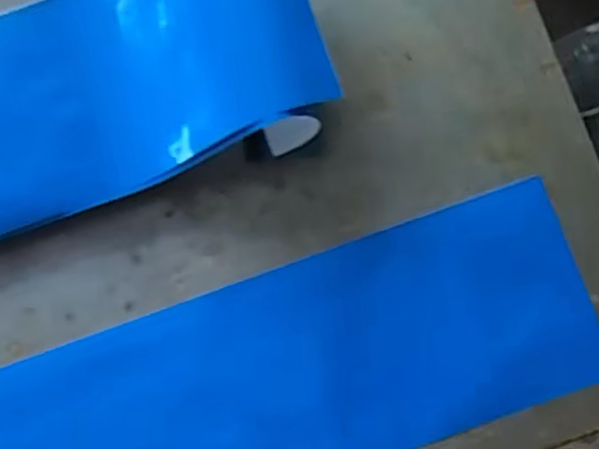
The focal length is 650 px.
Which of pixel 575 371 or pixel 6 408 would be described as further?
pixel 6 408

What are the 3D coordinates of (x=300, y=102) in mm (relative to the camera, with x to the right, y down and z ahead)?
(4, -104, 602)

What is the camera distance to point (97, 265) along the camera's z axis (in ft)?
2.07

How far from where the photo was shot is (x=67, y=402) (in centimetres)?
63.6

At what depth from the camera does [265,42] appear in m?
0.61

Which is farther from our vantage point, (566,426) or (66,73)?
(66,73)

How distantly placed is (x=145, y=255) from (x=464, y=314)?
304mm

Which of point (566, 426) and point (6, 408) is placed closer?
point (566, 426)

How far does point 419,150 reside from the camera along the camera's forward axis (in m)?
0.62

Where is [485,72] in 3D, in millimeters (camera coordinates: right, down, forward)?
(174, -137, 615)

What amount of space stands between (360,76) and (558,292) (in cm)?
27.2

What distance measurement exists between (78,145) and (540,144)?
1.390 ft

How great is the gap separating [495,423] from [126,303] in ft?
1.19

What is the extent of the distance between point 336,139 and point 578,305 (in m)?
0.27

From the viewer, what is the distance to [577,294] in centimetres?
57.0

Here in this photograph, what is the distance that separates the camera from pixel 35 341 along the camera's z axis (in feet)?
2.05

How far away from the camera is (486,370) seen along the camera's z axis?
22.60 inches

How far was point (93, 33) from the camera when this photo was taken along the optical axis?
0.64m

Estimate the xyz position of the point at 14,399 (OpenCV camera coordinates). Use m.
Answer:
(-0.271, 0.170, 0.631)

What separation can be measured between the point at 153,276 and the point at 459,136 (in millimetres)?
314

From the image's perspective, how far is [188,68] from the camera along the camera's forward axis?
24.88 inches
